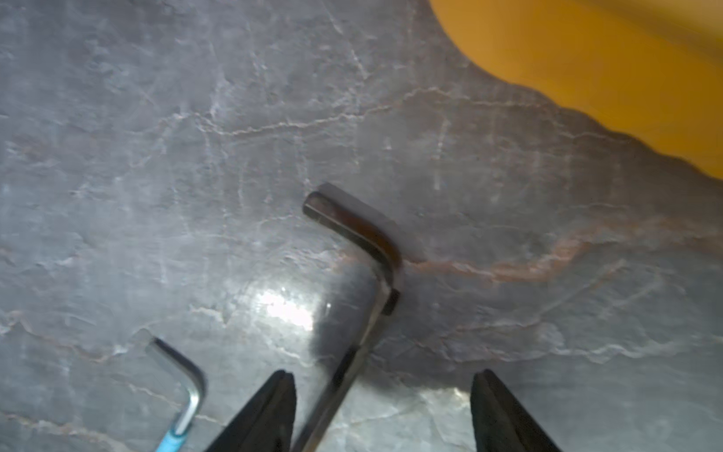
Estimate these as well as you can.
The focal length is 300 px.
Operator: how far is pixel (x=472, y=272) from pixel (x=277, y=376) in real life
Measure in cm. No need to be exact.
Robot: ~7 centimetres
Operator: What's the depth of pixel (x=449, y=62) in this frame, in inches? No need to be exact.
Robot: ~4 inches
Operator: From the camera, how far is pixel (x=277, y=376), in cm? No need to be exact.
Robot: ~9 centimetres
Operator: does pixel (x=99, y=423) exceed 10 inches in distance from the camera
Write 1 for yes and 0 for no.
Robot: 0
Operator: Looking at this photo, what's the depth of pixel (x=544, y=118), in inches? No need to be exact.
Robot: ~4 inches
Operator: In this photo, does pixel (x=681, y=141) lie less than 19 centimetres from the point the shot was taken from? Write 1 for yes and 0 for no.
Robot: 1
